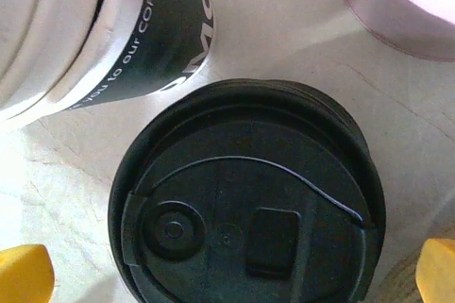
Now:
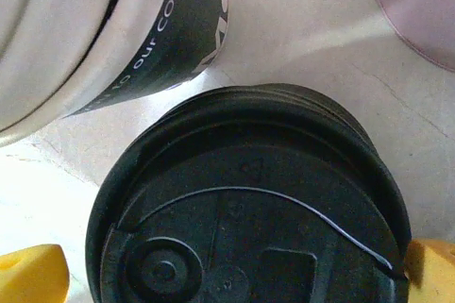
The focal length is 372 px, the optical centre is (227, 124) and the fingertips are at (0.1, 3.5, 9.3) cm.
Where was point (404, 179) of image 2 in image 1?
[382, 155]
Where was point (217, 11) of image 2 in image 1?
[200, 18]
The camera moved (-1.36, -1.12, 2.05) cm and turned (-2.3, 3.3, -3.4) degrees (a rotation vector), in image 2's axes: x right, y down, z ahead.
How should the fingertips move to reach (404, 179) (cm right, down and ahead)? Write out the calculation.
In image 1: (382, 155)
Lens distortion: small
Corrected for the turn = (382, 155) rotated by (2.3, -3.3, 3.4) degrees = (355, 148)
Disparity in x = 355 − 404 = -49 px
Pixels from centre = 355 − 227 = 128 px
Depth = (focal length × move right − pixels from centre × move ahead) / disparity = (372 × (-1.36) − 128 × 2.05) / (-49) = (-505.92 − 262.4) / (-49) = -768.32 / (-49) = 15.7 cm
Right of the camera = (x − centre x) × depth / focal length = (404 − 227) × 15.7 / 372 = 7.5 cm
Down from the camera = (y − centre y) × depth / focal length = (179 − 124) × 15.7 / 372 = 2.3 cm
From the fingertips = (right, down, depth) − fingertips = (7.5, 2.3, 15.7) − (0.1, 3.5, 9.3) = (7.4, -1.2, 6.4) cm
Would closing now pinch that exact spot? no
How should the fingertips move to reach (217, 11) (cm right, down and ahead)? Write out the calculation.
In image 1: (200, 18)
Lens distortion: small
Corrected for the turn = (200, 18) rotated by (2.3, -3.3, 3.4) degrees = (185, -1)
Disparity in x = 185 − 217 = -32 px
Pixels from centre = 185 − 227 = -42 px
Depth = (focal length × move right − pixels from centre × move ahead) / disparity = (372 × (-1.36) − (-42) × 2.05) / (-32) = (-505.92 − (-86.1)) / (-32) = -419.82 / (-32) = 13.1 cm
Right of the camera = (x − centre x) × depth / focal length = (217 − 227) × 13.1 / 372 = -0.4 cm
Down from the camera = (y − centre y) × depth / focal length = (11 − 124) × 13.1 / 372 = -4.0 cm
From the fingertips = (right, down, depth) − fingertips = (-0.4, -4.0, 13.1) − (0.1, 3.5, 9.3) = (-0.5, -7.5, 3.8) cm
Would closing now pinch that exact spot? no
